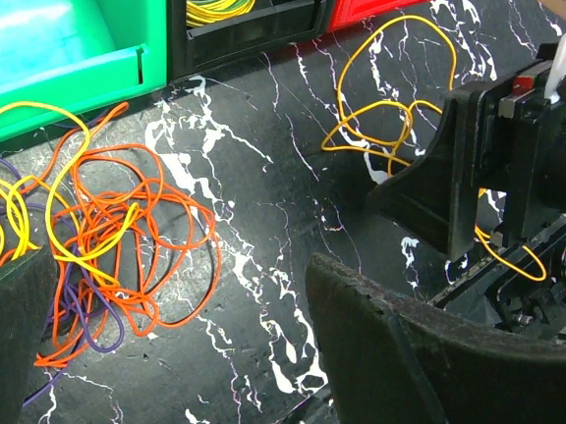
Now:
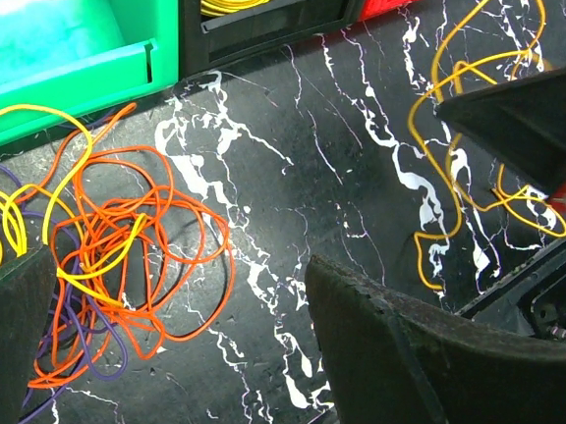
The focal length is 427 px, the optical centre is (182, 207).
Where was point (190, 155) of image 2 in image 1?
[177, 153]
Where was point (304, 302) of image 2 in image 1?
[287, 291]
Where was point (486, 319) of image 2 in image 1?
[459, 309]
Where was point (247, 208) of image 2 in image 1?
[231, 203]
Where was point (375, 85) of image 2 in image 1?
[346, 91]
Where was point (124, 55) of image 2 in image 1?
[117, 58]
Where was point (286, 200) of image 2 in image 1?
[267, 196]
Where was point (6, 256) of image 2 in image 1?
[8, 245]
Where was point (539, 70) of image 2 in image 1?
[492, 79]
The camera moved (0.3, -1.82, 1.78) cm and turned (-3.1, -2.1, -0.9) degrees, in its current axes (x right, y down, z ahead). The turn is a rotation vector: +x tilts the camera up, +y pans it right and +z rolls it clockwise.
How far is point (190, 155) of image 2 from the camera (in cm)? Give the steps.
Match in image 1: (177, 153)
Lens distortion: small
Corrected for the turn = (177, 153) rotated by (3.1, 2.1, 0.9) degrees = (194, 129)
Shift in y = 129 − 155 = -26 px
Pixels from centre = 129 − 207 = -78 px
Depth = (focal length × move down − pixels from centre × move ahead) / shift = (427 × (-1.82) − (-78) × 1.78) / (-26) = (-777.14 − (-138.84)) / (-26) = -638.3 / (-26) = 24.5 cm
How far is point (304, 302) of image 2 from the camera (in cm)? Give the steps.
Match in image 1: (287, 291)
Lens distortion: small
Corrected for the turn = (287, 291) rotated by (3.1, 2.1, 0.9) degrees = (302, 270)
Shift in y = 270 − 302 = -32 px
Pixels from centre = 270 − 207 = 63 px
Depth = (focal length × move down − pixels from centre × move ahead) / shift = (427 × (-1.82) − 63 × 1.78) / (-32) = (-777.14 − 112.14) / (-32) = -889.28 / (-32) = 27.8 cm
